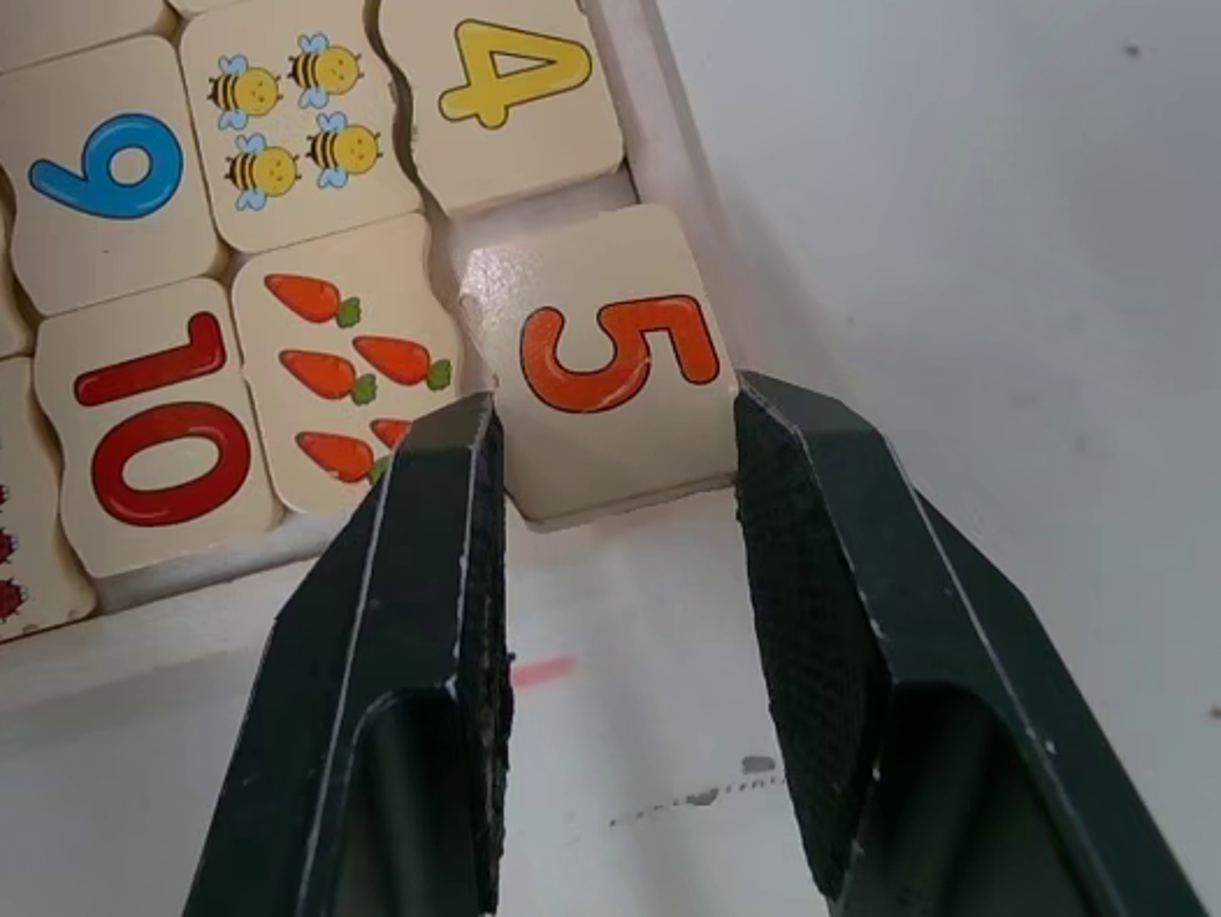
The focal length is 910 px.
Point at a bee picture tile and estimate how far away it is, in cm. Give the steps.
Pixel: (289, 82)
Edge pixels: (200, 139), (393, 91)
Size in the image = √((393 - 200)² + (139 - 91)²) = 199 px
True size ≈ 2.7 cm
Depth = focal length · true size / size in the image = 910 · 2.7 / 199 = 12.3 cm
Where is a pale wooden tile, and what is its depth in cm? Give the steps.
Pixel: (588, 319)
Edge pixels: (569, 227), (638, 500)
Size in the image = √((638 - 569)² + (500 - 227)²) = 282 px
True size ≈ 3.2 cm
Depth = focal length · true size / size in the image = 910 · 3.2 / 282 = 10.3 cm
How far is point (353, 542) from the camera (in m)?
0.07
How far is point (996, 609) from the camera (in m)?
0.06
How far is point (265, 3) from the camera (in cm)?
12.5
